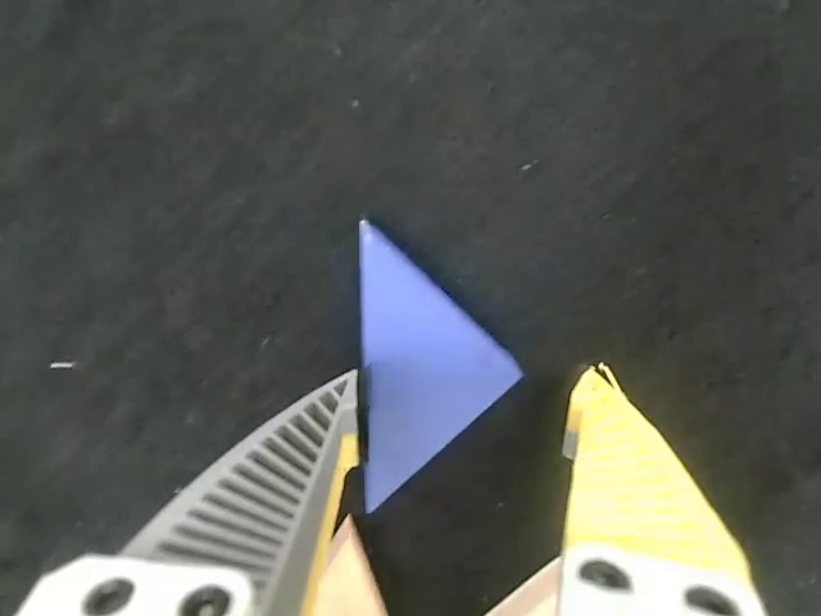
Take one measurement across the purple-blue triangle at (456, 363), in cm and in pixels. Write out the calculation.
Physical span ~ 3.3 cm
Endpoints: (364, 366), (514, 362)
Span in the image = sqrt((514 - 364)**2 + (366 - 362)**2) = 150 px
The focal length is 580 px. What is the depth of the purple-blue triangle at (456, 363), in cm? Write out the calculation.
Distance from the camera = focal length * physical span / span in the image = 580 * 3.3 / 150 = 12.8 cm
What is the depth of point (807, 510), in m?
0.15
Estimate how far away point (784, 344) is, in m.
0.14
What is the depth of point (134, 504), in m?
0.13
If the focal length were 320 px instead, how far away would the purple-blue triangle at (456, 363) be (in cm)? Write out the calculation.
Distance from the camera = focal length * physical span / span in the image = 320 * 3.3 / 150 = 7.0 cm
